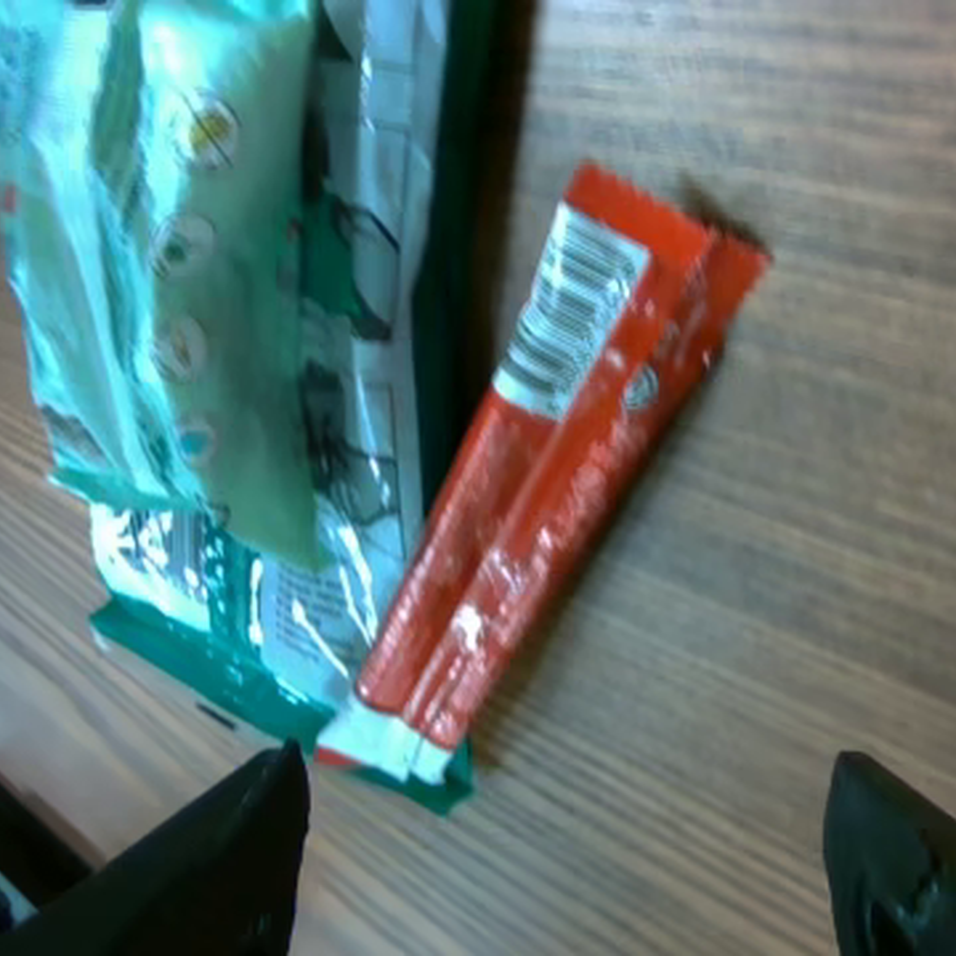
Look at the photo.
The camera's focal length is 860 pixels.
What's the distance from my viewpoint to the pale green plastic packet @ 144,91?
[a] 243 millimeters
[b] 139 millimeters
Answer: [b]
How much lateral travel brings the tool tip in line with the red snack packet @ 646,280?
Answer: right by 12 millimeters
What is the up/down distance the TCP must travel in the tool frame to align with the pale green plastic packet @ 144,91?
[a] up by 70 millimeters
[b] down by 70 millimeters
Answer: [a]
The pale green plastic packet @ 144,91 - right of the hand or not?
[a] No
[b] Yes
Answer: [a]
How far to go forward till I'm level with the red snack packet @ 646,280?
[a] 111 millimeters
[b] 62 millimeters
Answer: [b]
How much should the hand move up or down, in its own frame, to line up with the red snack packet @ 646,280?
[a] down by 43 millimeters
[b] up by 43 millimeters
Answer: [b]
